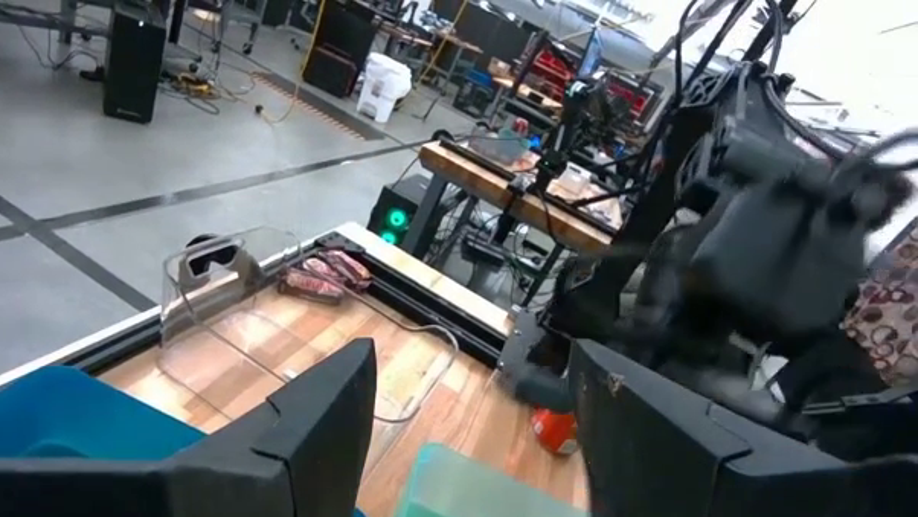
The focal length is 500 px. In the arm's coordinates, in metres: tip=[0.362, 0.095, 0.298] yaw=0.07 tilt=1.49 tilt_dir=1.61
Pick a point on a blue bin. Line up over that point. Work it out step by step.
Blue bin: at (34, 412)
Where the gripper would land: below the picture
Error right in the picture ~ -0.199 m
Error up in the picture ~ 0.175 m
Picture right, in the arm's axes = (cos(yaw), sin(yaw)) = (cos(0.07), sin(0.07)) = (0.998, 0.070)
Picture up, in the arm's axes = (-sin(yaw), cos(yaw)) = (-0.070, 0.998)
Move = error right * picture right + error up * picture up = -0.199 * (0.998, 0.070) + 0.175 * (-0.070, 0.998) = (-0.211, 0.161) m
New position = tip + move = (0.362, 0.095) + (-0.211, 0.161) = (0.151, 0.256) m
Length of the move = sqrt((-0.211)**2 + 0.161**2) = 0.265 m
Lined up to begin with (within 0.02 m)? 0.265 >= 0.02, so no
